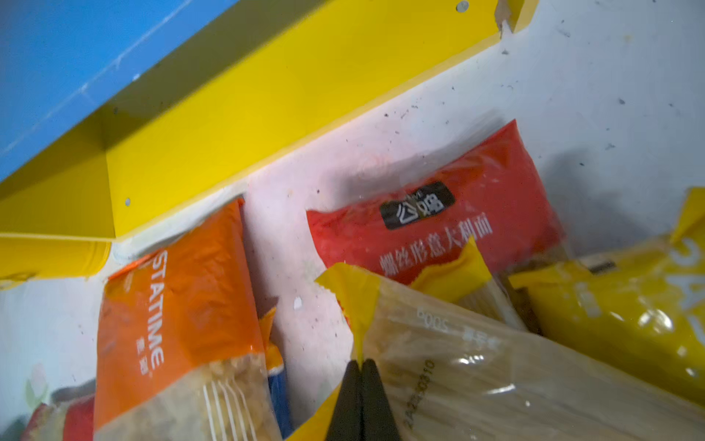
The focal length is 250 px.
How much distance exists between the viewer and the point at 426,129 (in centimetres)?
22.3

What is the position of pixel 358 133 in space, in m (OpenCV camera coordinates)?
(0.001, -0.087, 0.243)

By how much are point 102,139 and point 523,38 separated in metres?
0.508

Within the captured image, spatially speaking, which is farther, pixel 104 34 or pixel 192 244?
pixel 192 244

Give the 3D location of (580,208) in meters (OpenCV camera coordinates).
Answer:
(0.164, -0.015, 0.184)

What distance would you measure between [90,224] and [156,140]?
4.84 inches

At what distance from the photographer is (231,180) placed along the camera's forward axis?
0.925ft

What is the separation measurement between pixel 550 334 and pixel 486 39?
212 millimetres

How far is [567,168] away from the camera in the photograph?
0.618ft

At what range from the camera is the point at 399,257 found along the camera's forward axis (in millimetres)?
166

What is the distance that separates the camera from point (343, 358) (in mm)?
230

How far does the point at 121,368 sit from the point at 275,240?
0.161m

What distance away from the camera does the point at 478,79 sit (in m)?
0.213

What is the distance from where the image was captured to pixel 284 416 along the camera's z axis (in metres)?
0.221

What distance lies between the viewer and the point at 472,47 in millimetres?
209

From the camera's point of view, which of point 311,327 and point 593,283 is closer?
point 593,283

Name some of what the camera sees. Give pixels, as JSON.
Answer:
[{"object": "top yellow spaghetti pack", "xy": [476, 366]}]

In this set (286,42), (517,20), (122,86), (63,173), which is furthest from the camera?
(63,173)
